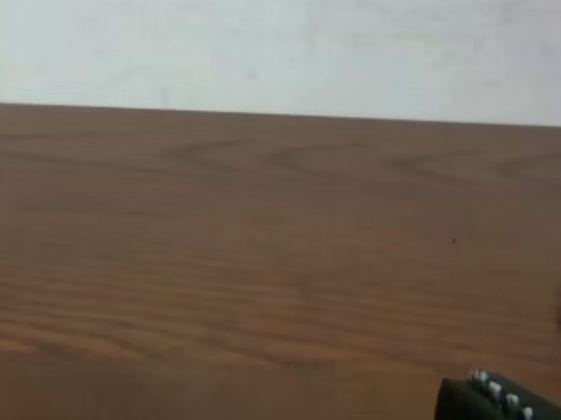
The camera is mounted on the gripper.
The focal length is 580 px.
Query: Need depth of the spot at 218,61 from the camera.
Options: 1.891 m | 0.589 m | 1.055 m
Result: 0.589 m
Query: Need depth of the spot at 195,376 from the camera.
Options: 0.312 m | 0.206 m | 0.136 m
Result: 0.312 m
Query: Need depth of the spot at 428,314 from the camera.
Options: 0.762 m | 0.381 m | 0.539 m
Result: 0.381 m
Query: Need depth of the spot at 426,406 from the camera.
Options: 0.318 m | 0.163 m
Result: 0.318 m
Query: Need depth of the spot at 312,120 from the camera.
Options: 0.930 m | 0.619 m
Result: 0.619 m
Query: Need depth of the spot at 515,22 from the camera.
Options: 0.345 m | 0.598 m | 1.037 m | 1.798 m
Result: 0.598 m
